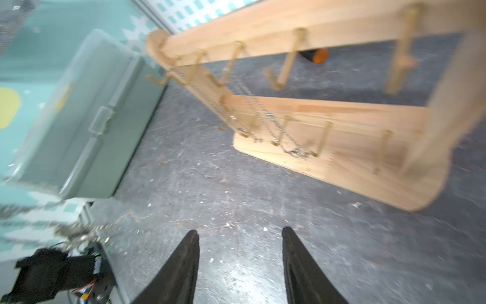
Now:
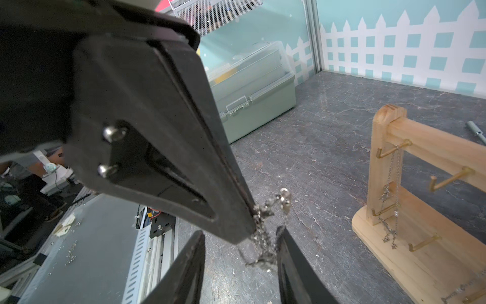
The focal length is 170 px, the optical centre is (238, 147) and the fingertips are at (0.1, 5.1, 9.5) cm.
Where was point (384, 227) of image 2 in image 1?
[244, 132]
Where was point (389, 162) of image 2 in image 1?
[200, 82]
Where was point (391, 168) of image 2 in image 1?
[209, 85]
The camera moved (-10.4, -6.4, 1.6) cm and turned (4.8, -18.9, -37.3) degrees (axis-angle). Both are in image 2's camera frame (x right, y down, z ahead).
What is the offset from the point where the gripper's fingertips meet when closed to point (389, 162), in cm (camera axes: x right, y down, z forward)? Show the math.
Match in image 1: (200, 82)
Lens distortion: small
Corrected for the turn = (200, 82) rotated by (-4.8, 18.9, 37.3) degrees = (295, 104)
Disparity in x = 295 - 389 = -94 px
Pixels from centre = 295 - 238 = 57 px
Depth = (focal length · move right - pixels from centre · move ahead) / disparity = (170 · (-10.4) - 57 · 1.6) / (-94) = (-1768 - 91.2) / (-94) = -1859.2 / (-94) = 19.8 cm
Right of the camera = (x - centre x) · depth / focal length = (389 - 238) · 19.8 / 170 = 17.6 cm
Down from the camera = (y - centre y) · depth / focal length = (162 - 147) · 19.8 / 170 = 1.7 cm
Offset = (right, down, depth) - fingertips = (17.6, 1.7, 19.8) - (0.1, 5.1, 9.5) = (17.5, -3.4, 10.3) cm
Between the fingers? no
